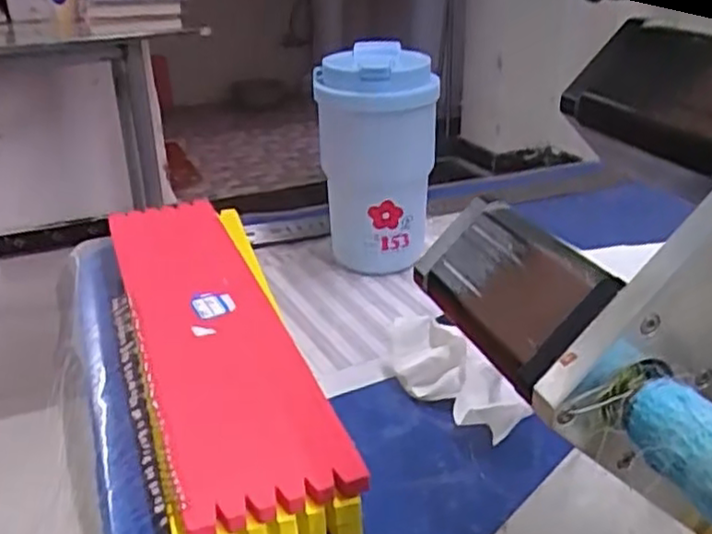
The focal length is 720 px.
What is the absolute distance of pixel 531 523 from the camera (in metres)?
0.297

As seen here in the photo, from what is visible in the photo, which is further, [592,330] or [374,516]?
[374,516]

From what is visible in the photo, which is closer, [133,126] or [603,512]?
[603,512]

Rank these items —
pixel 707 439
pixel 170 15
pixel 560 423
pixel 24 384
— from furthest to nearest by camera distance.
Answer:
pixel 24 384, pixel 170 15, pixel 560 423, pixel 707 439

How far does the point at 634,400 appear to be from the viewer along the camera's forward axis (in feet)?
0.606

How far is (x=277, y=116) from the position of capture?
109.27 inches

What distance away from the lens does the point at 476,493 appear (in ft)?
1.143

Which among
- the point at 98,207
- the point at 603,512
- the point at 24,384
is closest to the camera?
the point at 603,512

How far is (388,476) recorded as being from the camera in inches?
14.53

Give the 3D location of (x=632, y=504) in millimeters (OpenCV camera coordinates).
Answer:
(103, 88, 269)

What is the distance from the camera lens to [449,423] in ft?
1.280

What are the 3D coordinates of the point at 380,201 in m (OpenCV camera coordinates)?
(0.017, -0.046, 0.509)

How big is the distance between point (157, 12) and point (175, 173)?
111.0cm

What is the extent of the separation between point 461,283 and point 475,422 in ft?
0.535

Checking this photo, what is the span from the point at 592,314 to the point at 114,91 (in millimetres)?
1330

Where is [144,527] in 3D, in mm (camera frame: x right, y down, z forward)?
(-94, 116, 323)

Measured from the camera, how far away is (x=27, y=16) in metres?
1.358

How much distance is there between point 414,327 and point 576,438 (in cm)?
24.0

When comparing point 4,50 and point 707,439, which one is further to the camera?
point 4,50

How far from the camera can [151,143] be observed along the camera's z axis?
149.7 centimetres

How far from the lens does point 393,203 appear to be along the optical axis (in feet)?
1.684

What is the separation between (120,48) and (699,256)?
1231mm

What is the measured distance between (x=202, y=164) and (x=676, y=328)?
2282 mm
